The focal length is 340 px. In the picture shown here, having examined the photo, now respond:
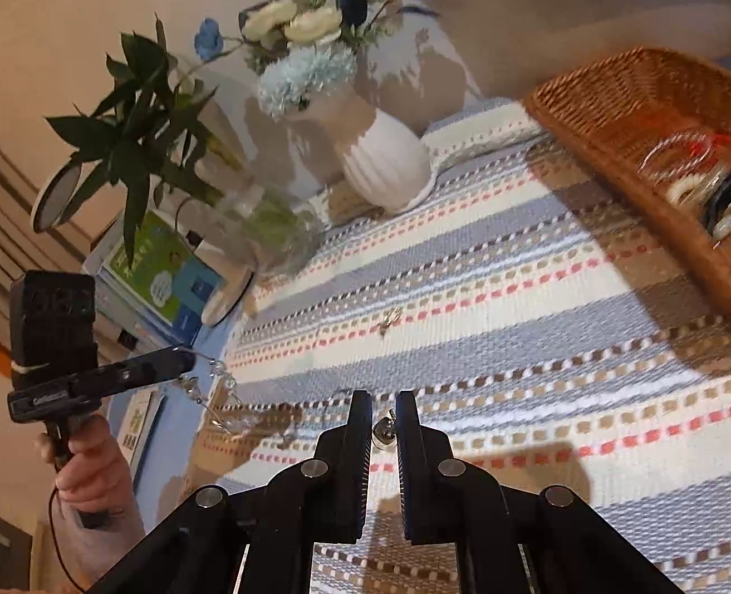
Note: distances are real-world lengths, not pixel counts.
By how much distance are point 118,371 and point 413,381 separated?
20.3 cm

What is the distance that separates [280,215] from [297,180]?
11.1cm

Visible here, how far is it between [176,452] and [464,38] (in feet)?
2.260

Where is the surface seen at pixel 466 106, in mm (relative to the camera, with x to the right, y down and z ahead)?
(127, -250, 385)

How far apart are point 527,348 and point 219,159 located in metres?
0.416

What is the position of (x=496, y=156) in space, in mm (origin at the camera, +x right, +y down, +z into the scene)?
(145, -160, 344)

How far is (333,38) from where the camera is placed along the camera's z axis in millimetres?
241

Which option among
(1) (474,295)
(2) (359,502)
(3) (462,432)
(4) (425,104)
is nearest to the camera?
(2) (359,502)

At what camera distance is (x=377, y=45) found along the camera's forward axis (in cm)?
34.4

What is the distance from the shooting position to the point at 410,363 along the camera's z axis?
25.5cm

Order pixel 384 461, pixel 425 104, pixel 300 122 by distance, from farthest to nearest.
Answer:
pixel 300 122 → pixel 425 104 → pixel 384 461

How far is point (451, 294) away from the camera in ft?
0.887

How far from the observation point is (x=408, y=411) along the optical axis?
0.099 m

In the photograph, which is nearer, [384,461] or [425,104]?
[384,461]

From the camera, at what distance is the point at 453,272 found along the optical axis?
28.3 cm

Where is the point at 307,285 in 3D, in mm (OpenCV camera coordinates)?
(-76, -15, 442)

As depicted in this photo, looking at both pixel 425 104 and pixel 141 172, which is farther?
pixel 425 104

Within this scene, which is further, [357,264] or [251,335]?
[251,335]

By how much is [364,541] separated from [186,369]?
158 mm

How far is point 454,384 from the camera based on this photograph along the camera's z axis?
21.9cm

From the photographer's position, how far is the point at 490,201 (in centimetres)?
30.6

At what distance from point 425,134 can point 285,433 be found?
386 mm

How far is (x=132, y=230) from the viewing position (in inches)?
13.52
